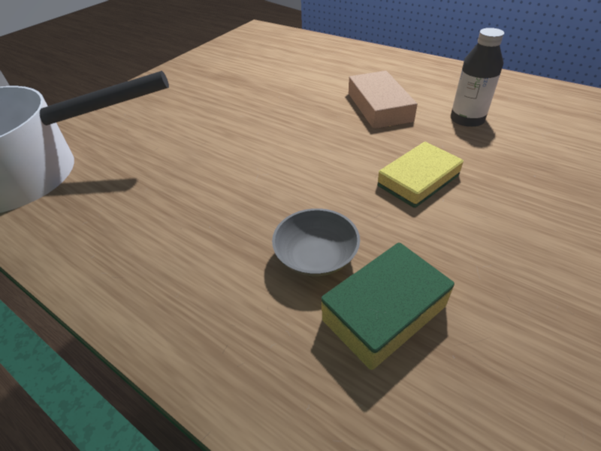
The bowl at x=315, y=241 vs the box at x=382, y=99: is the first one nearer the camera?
Yes
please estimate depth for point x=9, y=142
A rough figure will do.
Approximately 47 centimetres
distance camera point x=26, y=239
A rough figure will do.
Approximately 47 centimetres
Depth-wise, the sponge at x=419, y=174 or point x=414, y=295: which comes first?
Point x=414, y=295
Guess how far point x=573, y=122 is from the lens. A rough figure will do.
Approximately 59 centimetres
